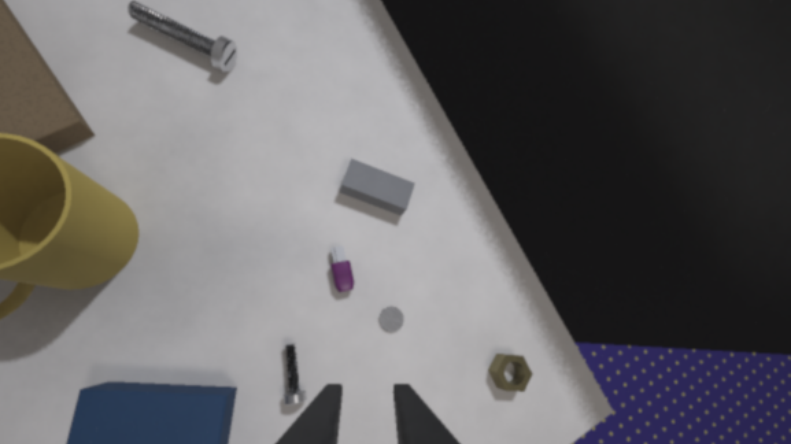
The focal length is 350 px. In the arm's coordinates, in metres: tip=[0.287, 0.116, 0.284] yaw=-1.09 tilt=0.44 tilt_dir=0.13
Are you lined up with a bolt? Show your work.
Bolt: at (294, 378)
Spot straight below the gripper: (332, 351)
Error right in the picture: about -0.032 m
Error up in the picture: about -0.020 m
Picture right, in the arm's axes = (cos(yaw), sin(yaw)) = (cos(-1.09), sin(-1.09)) = (0.462, -0.887)
Picture up, in the arm's axes = (-sin(yaw), cos(yaw)) = (0.887, 0.462)
Move = error right * picture right + error up * picture up = -0.032 * (0.462, -0.887) + (-0.020) * (0.887, 0.462) = (-0.033, 0.019) m
New position = tip + move = (0.287, 0.116) + (-0.033, 0.019) = (0.254, 0.135) m
Distance to move = sqrt((-0.033)^2 + 0.019^2) = 0.038 m
Lined up (within 0.02 m)? 0.038 >= 0.02, so no
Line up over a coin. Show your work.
Coin: at (391, 319)
Spot straight below the gripper: (332, 351)
Error right in the picture: about 0.055 m
Error up in the picture: about 0.028 m
Picture right, in the arm's axes = (cos(yaw), sin(yaw)) = (cos(-1.09), sin(-1.09)) = (0.462, -0.887)
Picture up, in the arm's axes = (-sin(yaw), cos(yaw)) = (0.887, 0.462)
Move = error right * picture right + error up * picture up = 0.055 * (0.462, -0.887) + 0.028 * (0.887, 0.462) = (0.050, -0.036) m
New position = tip + move = (0.287, 0.116) + (0.050, -0.036) = (0.337, 0.080) m
Distance to move = sqrt(0.050^2 + (-0.036)^2) = 0.062 m
Lined up before moving (within 0.02 m)? 0.062 >= 0.02, so no
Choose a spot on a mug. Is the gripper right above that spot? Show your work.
Mug: at (17, 213)
Spot straight below the gripper: (332, 351)
Error right in the picture: about -0.254 m
Error up in the picture: about 0.112 m
Picture right, in the arm's axes = (cos(yaw), sin(yaw)) = (cos(-1.09), sin(-1.09)) = (0.462, -0.887)
Picture up, in the arm's axes = (-sin(yaw), cos(yaw)) = (0.887, 0.462)
Move = error right * picture right + error up * picture up = -0.254 * (0.462, -0.887) + 0.112 * (0.887, 0.462) = (-0.018, 0.277) m
New position = tip + move = (0.287, 0.116) + (-0.018, 0.277) = (0.269, 0.393) m
Distance to move = sqrt((-0.018)^2 + 0.277^2) = 0.278 m
Lined up (within 0.02 m)? 0.278 >= 0.02, so no
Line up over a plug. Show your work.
Plug: at (342, 270)
Spot straight below the gripper: (332, 351)
Error right in the picture: about 0.006 m
Error up in the picture: about 0.072 m
Picture right, in the arm's axes = (cos(yaw), sin(yaw)) = (cos(-1.09), sin(-1.09)) = (0.462, -0.887)
Picture up, in the arm's axes = (-sin(yaw), cos(yaw)) = (0.887, 0.462)
Move = error right * picture right + error up * picture up = 0.006 * (0.462, -0.887) + 0.072 * (0.887, 0.462) = (0.067, 0.028) m
New position = tip + move = (0.287, 0.116) + (0.067, 0.028) = (0.354, 0.144) m
Distance to move = sqrt(0.067^2 + 0.028^2) = 0.073 m
Lined up before moving (within 0.02 m)? 0.073 >= 0.02, so no
